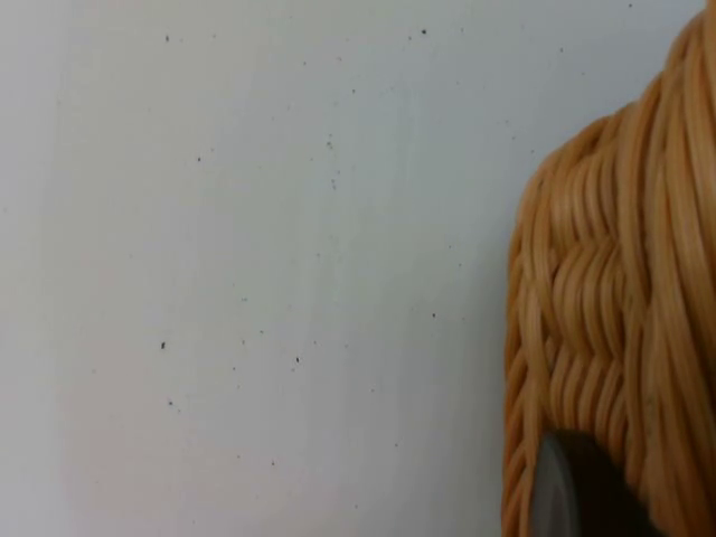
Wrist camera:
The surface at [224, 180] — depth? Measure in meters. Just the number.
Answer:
0.170
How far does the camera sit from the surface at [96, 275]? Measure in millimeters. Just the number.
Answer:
156
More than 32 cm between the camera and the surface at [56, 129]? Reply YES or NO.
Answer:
NO
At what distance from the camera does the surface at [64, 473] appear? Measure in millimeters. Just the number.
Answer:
155
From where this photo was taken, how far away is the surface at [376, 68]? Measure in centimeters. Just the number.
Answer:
18.5
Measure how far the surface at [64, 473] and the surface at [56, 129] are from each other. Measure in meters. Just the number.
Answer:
0.076
